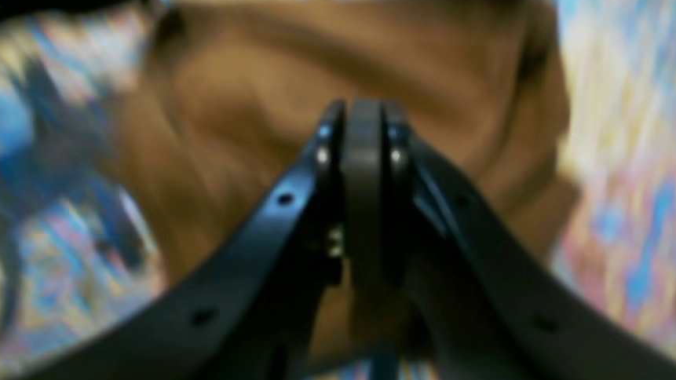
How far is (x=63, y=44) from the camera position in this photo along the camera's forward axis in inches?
10.77

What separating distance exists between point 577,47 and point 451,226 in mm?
226

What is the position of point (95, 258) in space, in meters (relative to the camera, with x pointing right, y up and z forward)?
(-0.121, -0.034, 0.228)

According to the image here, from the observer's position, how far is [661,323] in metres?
0.183

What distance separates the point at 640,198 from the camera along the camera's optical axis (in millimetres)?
204

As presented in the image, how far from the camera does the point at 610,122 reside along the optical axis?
219mm

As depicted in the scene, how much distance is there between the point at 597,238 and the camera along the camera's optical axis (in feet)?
0.656

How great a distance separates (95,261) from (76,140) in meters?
0.072

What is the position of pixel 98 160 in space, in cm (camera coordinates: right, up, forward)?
(-13.0, 1.7, 24.5)

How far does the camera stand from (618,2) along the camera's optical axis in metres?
0.249

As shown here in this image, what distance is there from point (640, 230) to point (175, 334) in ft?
0.721

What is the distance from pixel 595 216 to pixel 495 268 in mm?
175

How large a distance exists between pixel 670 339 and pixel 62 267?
0.289 m

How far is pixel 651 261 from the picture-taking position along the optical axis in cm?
19.3

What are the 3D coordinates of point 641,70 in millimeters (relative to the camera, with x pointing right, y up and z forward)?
(174, 69, 230)

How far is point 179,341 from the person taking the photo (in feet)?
0.178

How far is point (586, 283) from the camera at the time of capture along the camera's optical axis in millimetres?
193

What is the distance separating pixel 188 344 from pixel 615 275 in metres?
0.203
